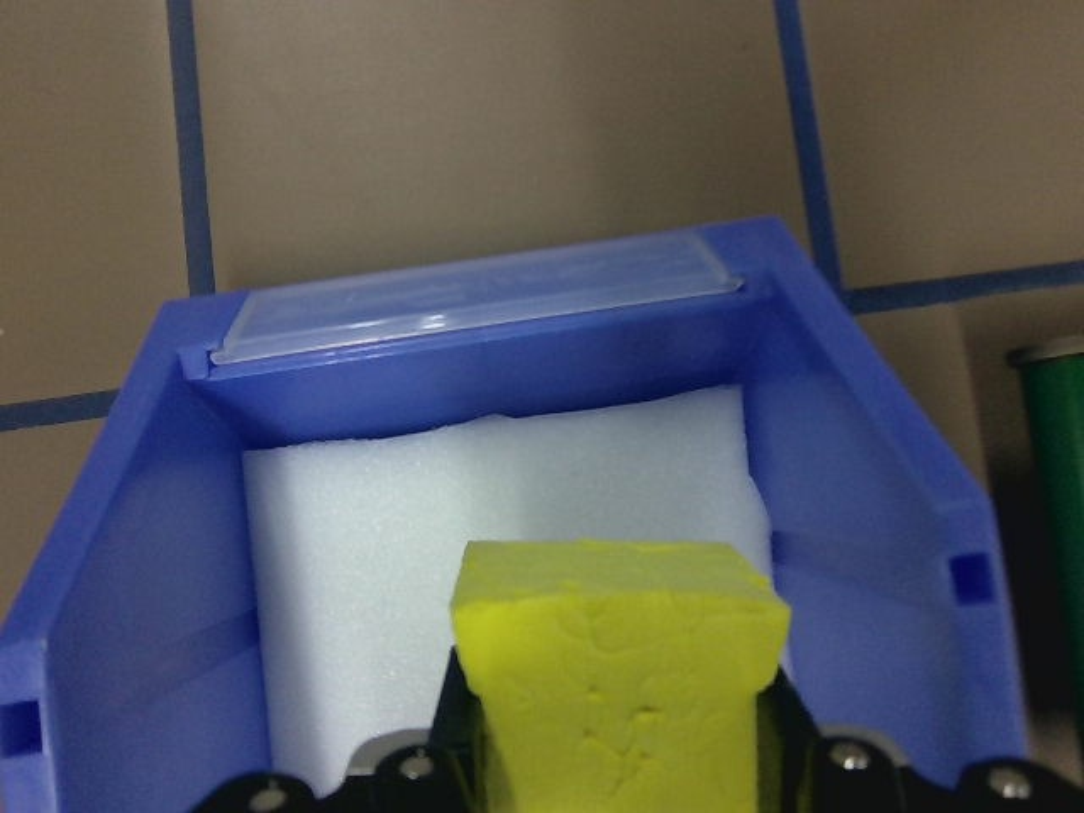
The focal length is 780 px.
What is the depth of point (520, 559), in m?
0.149
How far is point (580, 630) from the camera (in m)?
0.132
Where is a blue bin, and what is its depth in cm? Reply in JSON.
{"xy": [132, 681], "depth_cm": 21.7}
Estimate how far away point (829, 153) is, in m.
0.331
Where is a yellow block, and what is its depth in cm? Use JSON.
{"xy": [619, 659], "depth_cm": 13.2}
